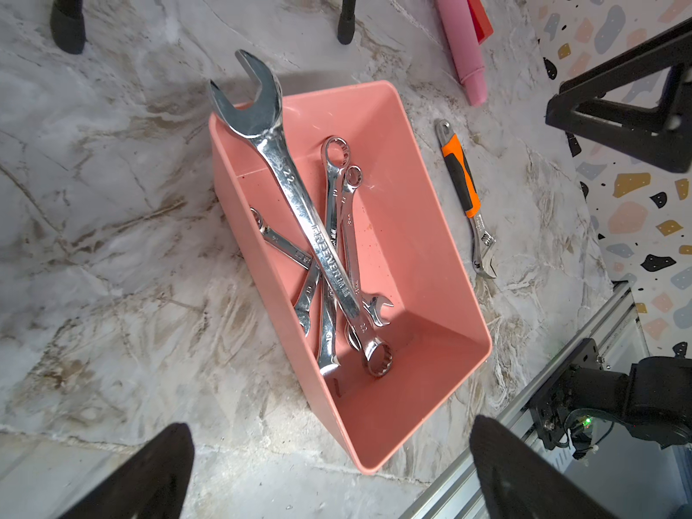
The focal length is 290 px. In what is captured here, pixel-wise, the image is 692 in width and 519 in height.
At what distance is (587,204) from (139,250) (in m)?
0.78

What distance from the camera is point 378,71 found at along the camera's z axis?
0.35 meters

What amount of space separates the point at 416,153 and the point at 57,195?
0.26 meters

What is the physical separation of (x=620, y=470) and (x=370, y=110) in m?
0.69

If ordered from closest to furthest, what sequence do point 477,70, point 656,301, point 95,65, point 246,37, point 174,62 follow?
point 95,65, point 174,62, point 246,37, point 477,70, point 656,301

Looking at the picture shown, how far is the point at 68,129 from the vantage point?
0.19 m

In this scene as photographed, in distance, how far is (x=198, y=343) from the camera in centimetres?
21.5

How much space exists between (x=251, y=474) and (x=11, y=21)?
0.34 meters

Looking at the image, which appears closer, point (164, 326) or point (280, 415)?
point (164, 326)

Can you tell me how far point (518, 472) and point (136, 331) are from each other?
22.8 centimetres

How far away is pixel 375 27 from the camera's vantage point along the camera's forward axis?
0.36 m

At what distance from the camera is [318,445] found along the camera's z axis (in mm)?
251

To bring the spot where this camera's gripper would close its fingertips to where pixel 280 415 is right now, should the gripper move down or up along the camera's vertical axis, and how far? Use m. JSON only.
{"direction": "down", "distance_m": 0.069}

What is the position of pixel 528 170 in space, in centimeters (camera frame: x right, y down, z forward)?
(29.4, -13.4, 49.2)

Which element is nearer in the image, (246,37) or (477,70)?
(246,37)

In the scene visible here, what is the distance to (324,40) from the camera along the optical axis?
0.32m

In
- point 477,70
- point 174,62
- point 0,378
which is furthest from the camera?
point 477,70

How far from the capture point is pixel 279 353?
0.25 meters

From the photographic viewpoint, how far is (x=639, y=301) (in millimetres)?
609

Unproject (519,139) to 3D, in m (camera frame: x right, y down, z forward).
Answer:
(0.277, -0.179, 0.490)

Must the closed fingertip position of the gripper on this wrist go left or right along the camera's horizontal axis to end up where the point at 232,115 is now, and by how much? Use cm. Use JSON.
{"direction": "left", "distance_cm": 6.0}

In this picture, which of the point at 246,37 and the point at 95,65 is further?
the point at 246,37

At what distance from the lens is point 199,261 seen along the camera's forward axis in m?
0.22

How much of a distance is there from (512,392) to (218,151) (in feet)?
1.43

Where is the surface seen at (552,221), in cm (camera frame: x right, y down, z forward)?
(34.7, -5.8, 51.0)

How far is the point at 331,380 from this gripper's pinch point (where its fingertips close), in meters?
0.17

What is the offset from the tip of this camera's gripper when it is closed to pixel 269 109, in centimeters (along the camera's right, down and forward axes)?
(-4.1, -13.6, 7.9)
